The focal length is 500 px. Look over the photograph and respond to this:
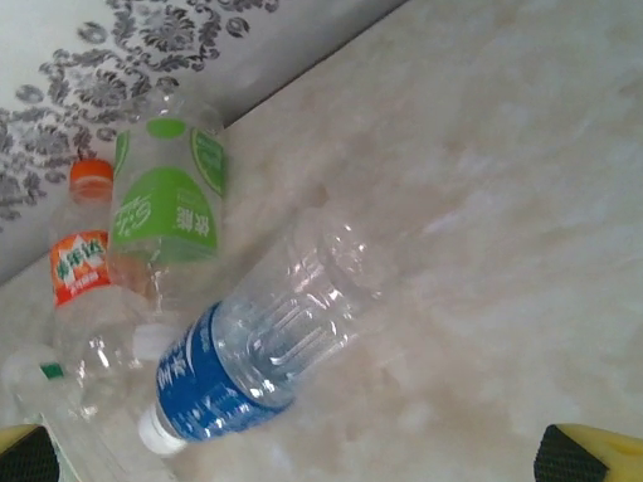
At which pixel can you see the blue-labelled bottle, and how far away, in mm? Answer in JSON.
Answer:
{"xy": [232, 371], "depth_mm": 216}

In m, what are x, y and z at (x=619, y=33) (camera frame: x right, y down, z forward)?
(0.133, -0.093, 0.231)

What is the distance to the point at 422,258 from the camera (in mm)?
250

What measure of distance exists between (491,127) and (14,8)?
0.806 feet

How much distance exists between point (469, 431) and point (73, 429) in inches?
8.64

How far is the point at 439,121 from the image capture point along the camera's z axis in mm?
263

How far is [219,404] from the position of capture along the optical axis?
0.22 m

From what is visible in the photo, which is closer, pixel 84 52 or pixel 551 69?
pixel 551 69

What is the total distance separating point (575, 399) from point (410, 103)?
0.17m

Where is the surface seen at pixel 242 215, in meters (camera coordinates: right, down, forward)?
(-0.051, -0.016, 0.314)

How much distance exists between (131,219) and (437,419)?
193mm

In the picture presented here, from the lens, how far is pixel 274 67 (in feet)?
1.08

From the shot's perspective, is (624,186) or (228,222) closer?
(624,186)

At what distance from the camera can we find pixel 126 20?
0.883ft

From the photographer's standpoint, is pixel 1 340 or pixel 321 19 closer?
pixel 321 19

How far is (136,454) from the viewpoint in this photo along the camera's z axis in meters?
0.31

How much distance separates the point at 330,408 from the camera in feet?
0.83

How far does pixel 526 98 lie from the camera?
244mm
